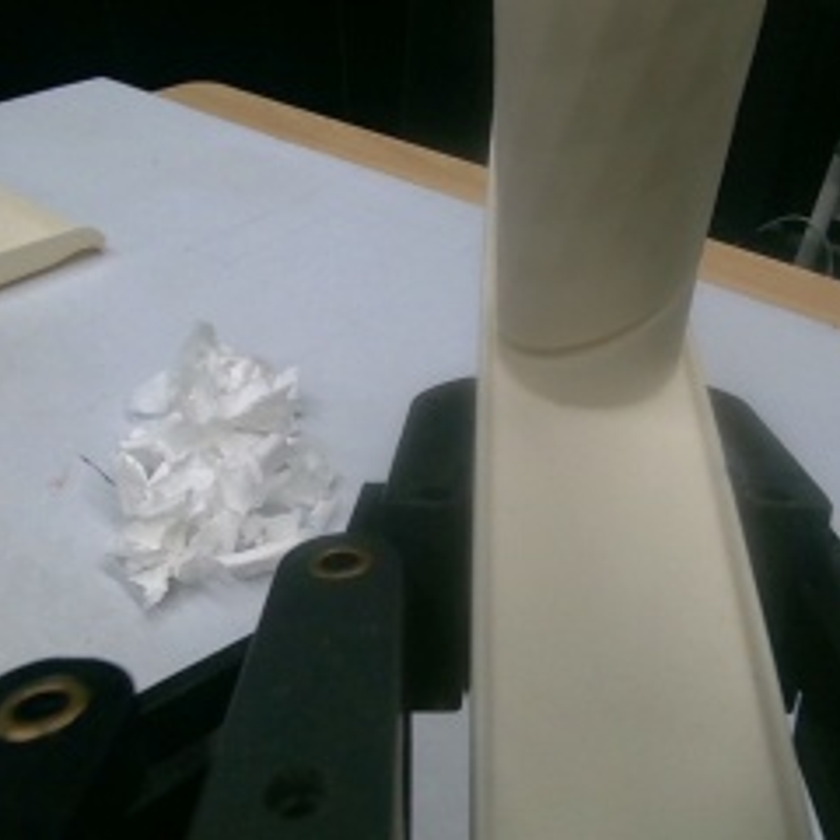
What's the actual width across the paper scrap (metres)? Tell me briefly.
About 0.068 m.
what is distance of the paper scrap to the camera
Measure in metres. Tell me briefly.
About 0.282 m.
